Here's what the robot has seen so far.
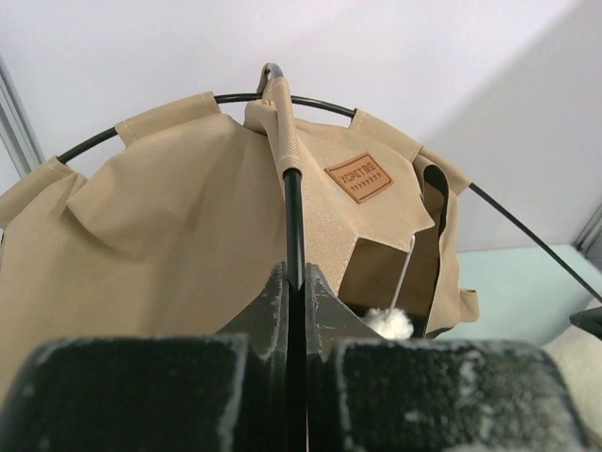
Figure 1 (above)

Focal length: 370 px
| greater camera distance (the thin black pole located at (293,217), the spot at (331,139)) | the spot at (331,139) |
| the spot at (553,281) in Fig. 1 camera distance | 82.6 centimetres |
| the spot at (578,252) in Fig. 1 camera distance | 93.1 centimetres |
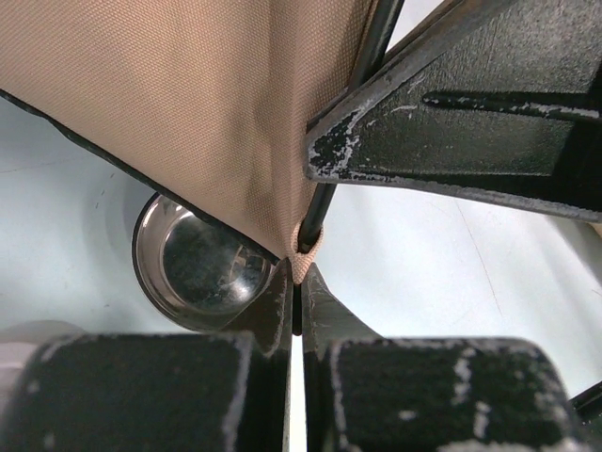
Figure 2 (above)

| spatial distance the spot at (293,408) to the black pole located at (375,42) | 9.4 centimetres |
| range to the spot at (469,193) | 9.9 centimetres |
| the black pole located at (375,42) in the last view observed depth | 9.3 centimetres |
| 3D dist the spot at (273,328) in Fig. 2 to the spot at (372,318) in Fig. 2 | 24.5 centimetres |
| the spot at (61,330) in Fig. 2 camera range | 23.1 centimetres |
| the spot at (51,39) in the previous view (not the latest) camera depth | 49.5 centimetres |
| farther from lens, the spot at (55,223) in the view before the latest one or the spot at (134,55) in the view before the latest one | the spot at (134,55) in the view before the latest one |
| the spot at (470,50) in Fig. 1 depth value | 60.1 centimetres |
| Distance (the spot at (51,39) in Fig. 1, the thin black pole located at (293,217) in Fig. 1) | 56.0 centimetres |
